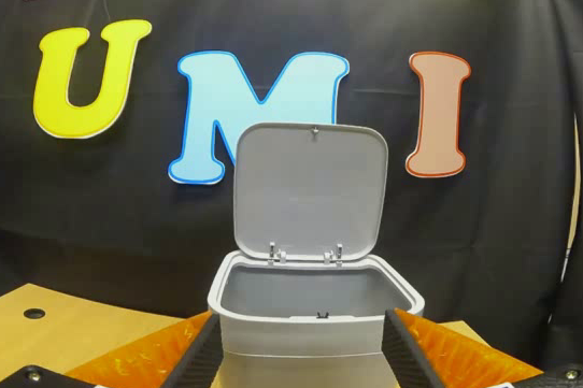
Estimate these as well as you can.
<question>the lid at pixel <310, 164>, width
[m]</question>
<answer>Approximately 0.192 m</answer>
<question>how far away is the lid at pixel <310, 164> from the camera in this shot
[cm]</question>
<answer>Approximately 42.4 cm</answer>
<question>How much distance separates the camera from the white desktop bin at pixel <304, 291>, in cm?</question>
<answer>Approximately 44.8 cm</answer>
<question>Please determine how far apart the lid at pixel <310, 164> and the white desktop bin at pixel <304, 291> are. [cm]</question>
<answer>Approximately 20.0 cm</answer>
